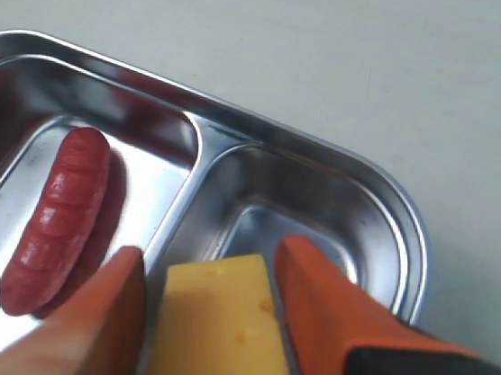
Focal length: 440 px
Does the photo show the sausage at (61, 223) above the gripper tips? yes
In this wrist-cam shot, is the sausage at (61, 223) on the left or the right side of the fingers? left
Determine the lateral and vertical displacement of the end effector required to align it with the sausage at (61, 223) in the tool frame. 2.7 in left; 1.1 in down
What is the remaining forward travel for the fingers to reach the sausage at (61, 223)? 3.2 in
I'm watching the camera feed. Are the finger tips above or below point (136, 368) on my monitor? above
